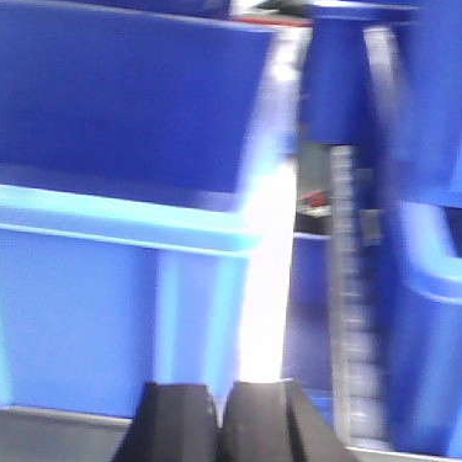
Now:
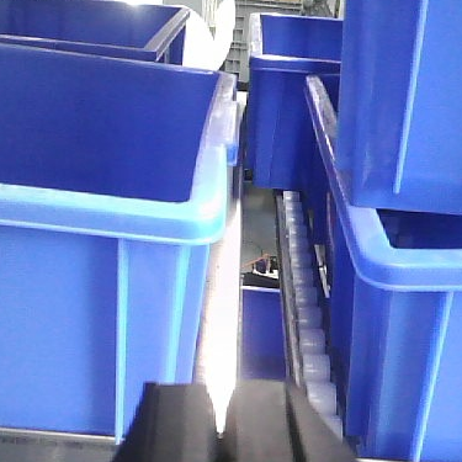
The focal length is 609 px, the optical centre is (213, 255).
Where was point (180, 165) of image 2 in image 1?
[228, 130]
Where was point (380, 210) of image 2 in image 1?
[437, 205]
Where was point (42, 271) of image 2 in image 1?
[89, 276]
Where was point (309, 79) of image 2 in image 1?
[368, 29]
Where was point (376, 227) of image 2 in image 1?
[437, 228]
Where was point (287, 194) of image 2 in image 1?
[342, 149]
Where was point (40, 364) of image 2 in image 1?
[88, 358]
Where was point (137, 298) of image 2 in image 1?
[182, 304]
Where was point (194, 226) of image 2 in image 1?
[235, 238]
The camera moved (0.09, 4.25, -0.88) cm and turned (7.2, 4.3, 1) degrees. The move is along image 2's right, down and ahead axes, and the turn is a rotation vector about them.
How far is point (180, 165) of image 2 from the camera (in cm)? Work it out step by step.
Match in image 1: (228, 130)
Lens distortion: small
Corrected for the turn = (228, 130) rotated by (-7.2, -4.3, -1) degrees = (181, 208)
Parallax in y = 208 - 165 = 43 px
Pixels from centre = 208 - 255 = -47 px
Depth = (focal length * move down - pixels from centre * move ahead) / parallax = (609 * 4.25 - (-47) * (-0.88)) / 43 = (2588.25 - 41.36) / 43 = 2546.89 / 43 = 59.2 cm
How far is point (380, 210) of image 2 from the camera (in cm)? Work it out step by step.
Match in image 1: (437, 205)
Lens distortion: small
Corrected for the turn = (437, 205) rotated by (-7.2, -4.3, -1) degrees = (386, 279)
Parallax in y = 279 - 210 = 69 px
Pixels from centre = 279 - 255 = 24 px
Depth = (focal length * move down - pixels from centre * move ahead) / parallax = (609 * 4.25 - 24 * (-0.88)) / 69 = (2588.25 - (-21.12)) / 69 = 2609.37 / 69 = 37.8 cm
